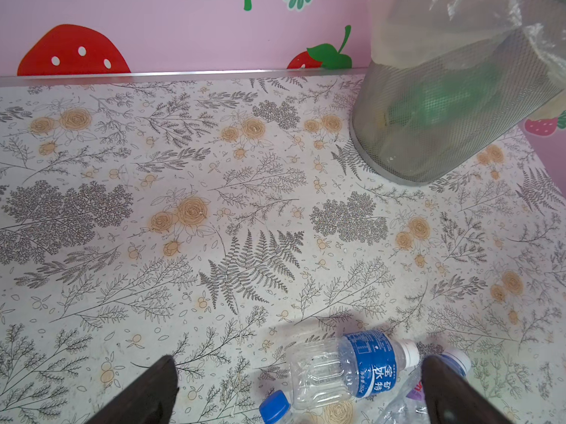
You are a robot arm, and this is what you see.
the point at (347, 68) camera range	55.5 cm
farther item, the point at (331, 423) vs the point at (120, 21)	the point at (120, 21)
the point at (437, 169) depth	38.5 cm
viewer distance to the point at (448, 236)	39.9 cm
